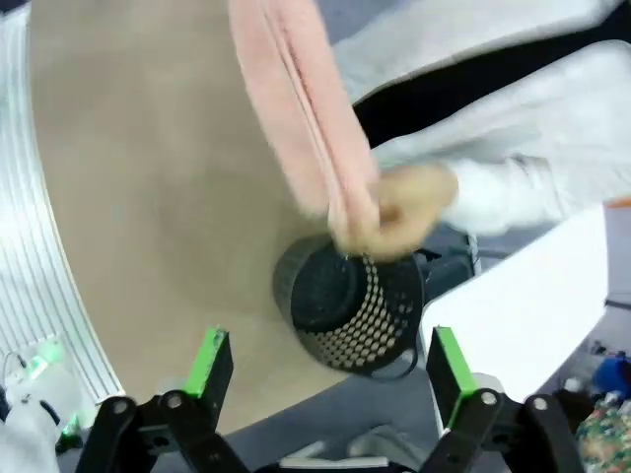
distance between the surface at <23, 381> and the surface at <525, 81> - 103 cm.
straight-line distance the surface at <459, 75> to the surface at <135, 78> - 57 cm.
more remote of the surface at <23, 381> and the surface at <525, 81> - The surface at <23, 381>.
camera depth of the surface at <438, 122> - 53 cm.
depth reading for the surface at <38, 71> - 48 cm.
